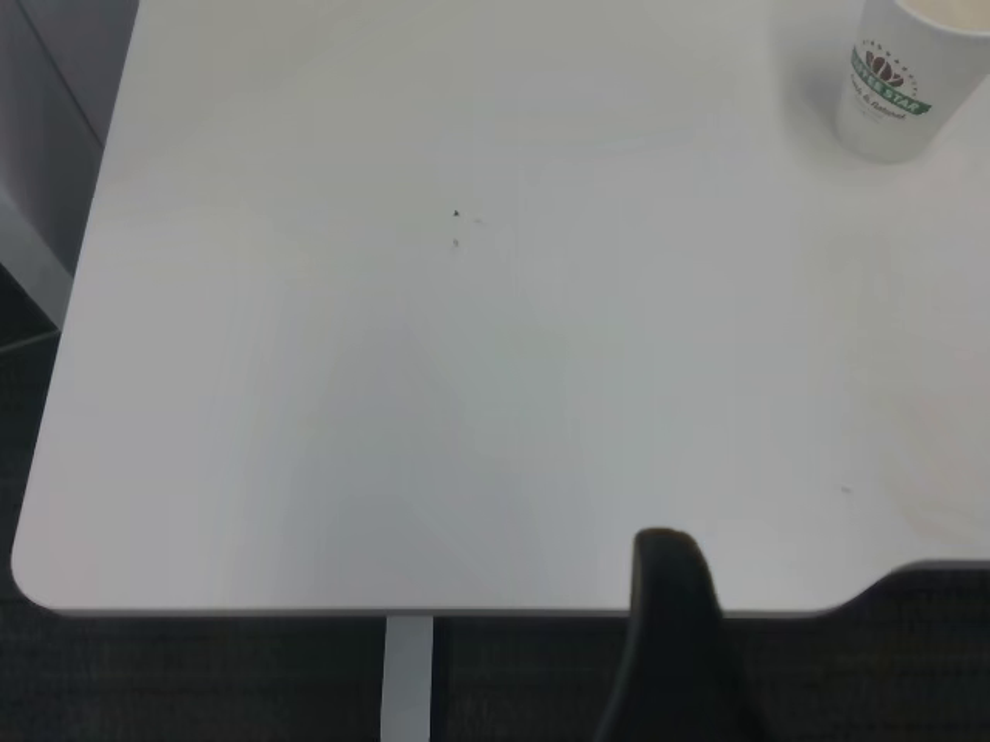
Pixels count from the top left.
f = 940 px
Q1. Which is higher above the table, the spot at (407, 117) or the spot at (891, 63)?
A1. spot at (891, 63)

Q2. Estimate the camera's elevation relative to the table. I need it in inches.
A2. 18.6

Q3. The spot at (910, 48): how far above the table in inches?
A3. 3.4

